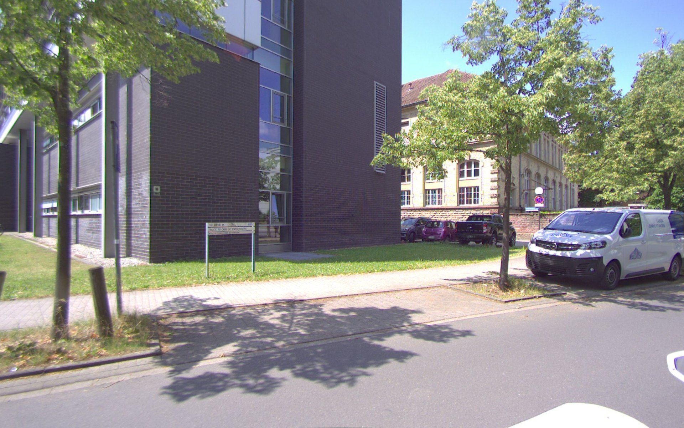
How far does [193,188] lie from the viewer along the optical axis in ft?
37.7

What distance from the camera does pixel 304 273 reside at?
28.5 ft

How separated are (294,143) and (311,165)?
1132 millimetres

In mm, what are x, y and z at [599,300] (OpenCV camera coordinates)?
(4906, 1556, 6757)

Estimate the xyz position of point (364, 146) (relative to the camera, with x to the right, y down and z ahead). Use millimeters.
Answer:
(1058, -3543, 18330)

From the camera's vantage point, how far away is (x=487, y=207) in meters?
30.9

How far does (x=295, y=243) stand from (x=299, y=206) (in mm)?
1525

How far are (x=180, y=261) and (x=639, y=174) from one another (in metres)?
13.8

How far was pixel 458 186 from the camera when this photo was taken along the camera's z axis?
114 ft

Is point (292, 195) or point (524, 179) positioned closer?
point (292, 195)

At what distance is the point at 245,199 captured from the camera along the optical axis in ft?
42.6

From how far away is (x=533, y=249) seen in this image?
9.08m

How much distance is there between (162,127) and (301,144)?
5.65 meters

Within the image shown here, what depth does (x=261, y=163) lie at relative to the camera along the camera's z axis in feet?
49.3

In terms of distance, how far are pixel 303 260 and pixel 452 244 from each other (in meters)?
9.57

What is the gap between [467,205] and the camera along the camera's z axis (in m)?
32.1

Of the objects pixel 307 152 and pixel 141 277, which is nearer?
pixel 141 277

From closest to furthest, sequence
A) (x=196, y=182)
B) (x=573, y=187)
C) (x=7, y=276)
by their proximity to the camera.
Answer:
(x=7, y=276) → (x=196, y=182) → (x=573, y=187)

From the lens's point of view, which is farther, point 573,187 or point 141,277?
point 573,187

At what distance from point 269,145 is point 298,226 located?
348 cm

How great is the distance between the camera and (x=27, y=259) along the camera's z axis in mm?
9912

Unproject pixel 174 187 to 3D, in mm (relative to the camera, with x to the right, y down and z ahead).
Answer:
(-5360, -883, 11065)

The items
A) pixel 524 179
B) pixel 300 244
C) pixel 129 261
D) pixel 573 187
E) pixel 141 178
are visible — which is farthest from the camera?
pixel 573 187
